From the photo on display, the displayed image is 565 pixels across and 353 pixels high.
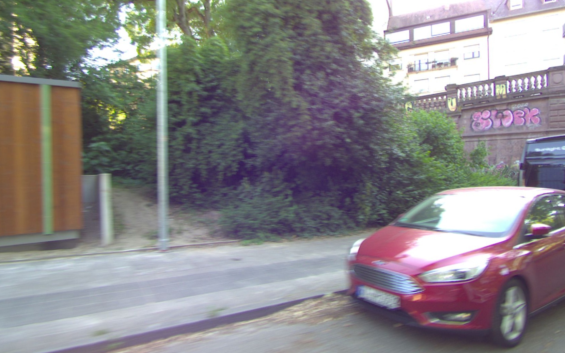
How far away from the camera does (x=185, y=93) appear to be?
30.8 feet

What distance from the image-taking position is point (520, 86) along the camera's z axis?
2026cm

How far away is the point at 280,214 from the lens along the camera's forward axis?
8.18 m

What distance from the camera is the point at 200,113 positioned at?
977 cm

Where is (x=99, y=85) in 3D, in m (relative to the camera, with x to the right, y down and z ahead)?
(-6.34, -3.04, 11.42)

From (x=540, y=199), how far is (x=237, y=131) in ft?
22.0

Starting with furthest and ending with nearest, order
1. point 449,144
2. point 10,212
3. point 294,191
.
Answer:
point 449,144, point 294,191, point 10,212

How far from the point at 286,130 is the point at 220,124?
2399 millimetres

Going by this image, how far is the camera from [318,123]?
25.3 feet

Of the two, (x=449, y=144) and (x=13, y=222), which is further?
(x=449, y=144)

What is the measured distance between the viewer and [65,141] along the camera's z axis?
6.26 m

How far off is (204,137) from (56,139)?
3.69 m

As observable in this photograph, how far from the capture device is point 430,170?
1129cm

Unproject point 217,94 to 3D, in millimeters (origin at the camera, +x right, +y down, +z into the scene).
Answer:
(-2075, -2519, 10587)

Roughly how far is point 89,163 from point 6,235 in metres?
5.75

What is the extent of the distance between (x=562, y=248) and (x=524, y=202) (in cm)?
73

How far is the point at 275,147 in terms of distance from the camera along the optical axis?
8.25m

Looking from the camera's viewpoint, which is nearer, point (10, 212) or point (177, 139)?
point (10, 212)

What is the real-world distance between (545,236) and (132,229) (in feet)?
23.2

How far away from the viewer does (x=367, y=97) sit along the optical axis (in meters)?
8.84

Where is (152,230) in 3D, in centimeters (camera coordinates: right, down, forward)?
(-287, 113, 729)

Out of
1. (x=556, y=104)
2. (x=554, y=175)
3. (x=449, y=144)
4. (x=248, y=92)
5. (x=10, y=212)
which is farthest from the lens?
(x=556, y=104)

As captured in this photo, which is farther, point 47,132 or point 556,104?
point 556,104
